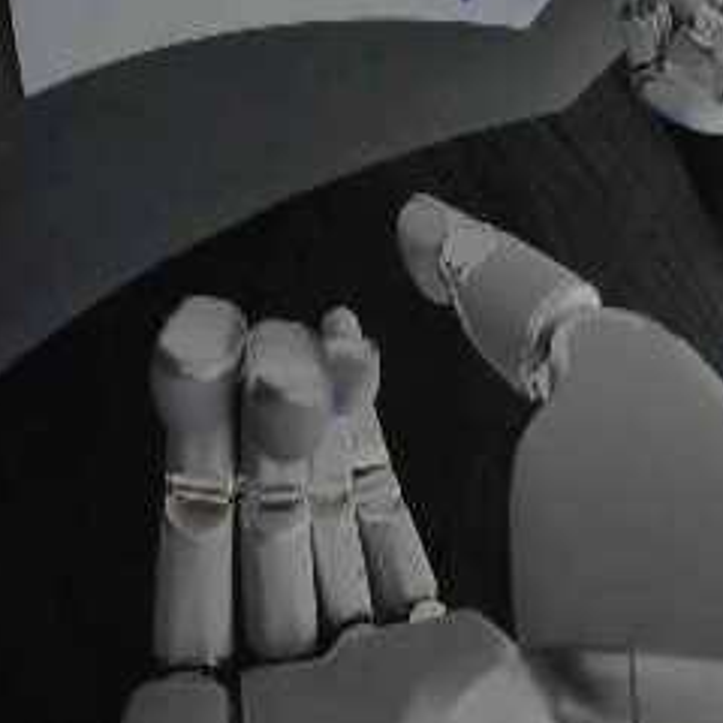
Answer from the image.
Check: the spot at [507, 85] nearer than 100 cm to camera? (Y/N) Y
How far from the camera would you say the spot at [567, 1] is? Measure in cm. 32.0 cm
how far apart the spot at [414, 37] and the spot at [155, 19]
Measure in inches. 7.6 in
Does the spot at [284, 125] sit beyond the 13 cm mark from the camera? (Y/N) Y
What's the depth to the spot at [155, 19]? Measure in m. 0.136 m
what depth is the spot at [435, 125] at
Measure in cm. 43.0 cm
